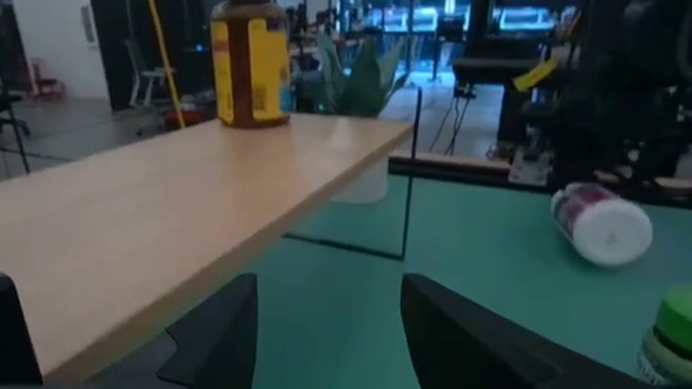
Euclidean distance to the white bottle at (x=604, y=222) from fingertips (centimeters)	41
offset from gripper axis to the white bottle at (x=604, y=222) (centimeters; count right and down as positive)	(28, 9)
